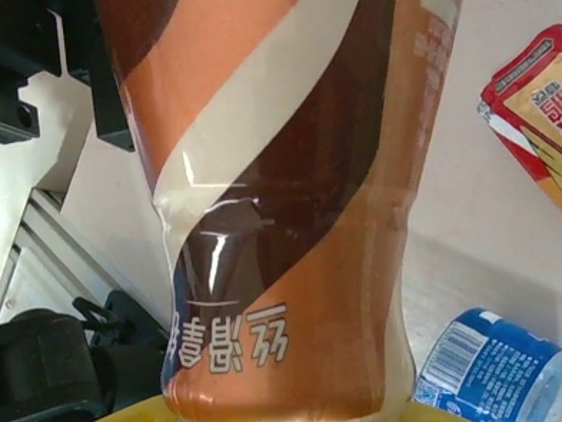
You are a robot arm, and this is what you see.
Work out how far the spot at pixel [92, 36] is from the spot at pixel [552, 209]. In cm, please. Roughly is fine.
23 cm
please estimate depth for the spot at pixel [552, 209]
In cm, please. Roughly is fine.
29 cm
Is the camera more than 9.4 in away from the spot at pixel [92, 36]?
no
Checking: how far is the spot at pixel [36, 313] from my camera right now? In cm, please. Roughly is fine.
37 cm
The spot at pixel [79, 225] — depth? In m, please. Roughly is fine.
0.58 m
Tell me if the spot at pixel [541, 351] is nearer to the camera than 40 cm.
yes
